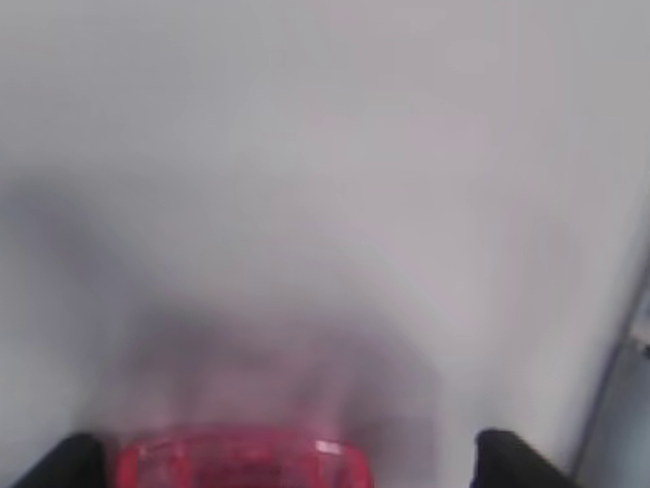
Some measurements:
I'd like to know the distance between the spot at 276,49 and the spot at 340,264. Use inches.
1.3
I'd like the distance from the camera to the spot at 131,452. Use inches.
4.5
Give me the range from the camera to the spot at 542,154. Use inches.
4.9
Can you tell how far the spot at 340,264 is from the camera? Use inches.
4.8
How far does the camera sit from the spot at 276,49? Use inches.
4.5
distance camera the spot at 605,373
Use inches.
5.3
